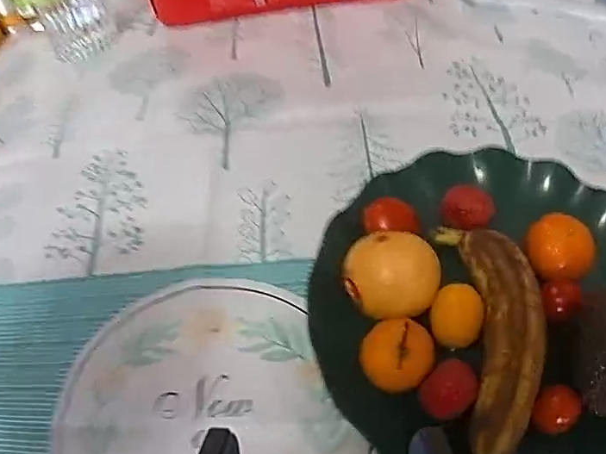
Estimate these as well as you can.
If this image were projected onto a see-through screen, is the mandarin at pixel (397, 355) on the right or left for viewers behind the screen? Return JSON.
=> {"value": "left"}
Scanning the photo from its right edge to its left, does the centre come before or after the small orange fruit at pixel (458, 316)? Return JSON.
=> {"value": "after"}
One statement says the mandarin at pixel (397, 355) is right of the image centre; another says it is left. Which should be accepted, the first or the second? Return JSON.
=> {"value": "the first"}
